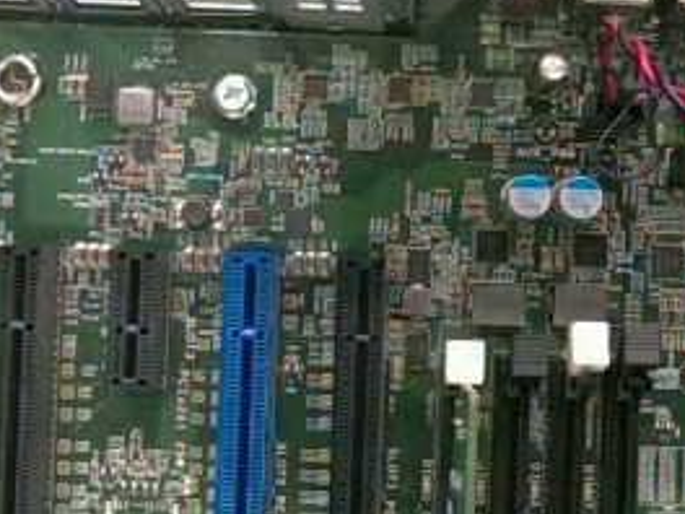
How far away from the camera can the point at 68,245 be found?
0.653ft

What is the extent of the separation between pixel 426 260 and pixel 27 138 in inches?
3.14

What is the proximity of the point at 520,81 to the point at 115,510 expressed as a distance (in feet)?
0.367

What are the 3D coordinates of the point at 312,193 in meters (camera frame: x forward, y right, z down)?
(0.197, -0.005, -0.012)

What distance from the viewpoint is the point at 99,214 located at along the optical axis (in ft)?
0.652

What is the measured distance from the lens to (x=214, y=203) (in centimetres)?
19.7

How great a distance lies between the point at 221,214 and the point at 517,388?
0.065 m

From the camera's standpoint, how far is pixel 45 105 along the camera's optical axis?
7.87 inches

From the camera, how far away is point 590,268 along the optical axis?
19.3 centimetres

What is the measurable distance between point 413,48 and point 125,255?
0.219 feet

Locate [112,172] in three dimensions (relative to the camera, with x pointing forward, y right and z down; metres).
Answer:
(0.199, -0.043, -0.016)

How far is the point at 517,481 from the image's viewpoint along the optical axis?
19.1cm

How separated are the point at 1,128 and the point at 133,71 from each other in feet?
0.090

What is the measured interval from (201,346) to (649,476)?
0.291 ft

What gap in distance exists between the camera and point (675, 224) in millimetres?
192

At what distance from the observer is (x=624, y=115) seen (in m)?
0.178

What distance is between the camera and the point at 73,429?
0.650 feet

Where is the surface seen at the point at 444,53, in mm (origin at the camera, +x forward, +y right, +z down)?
(196, 20, -39)
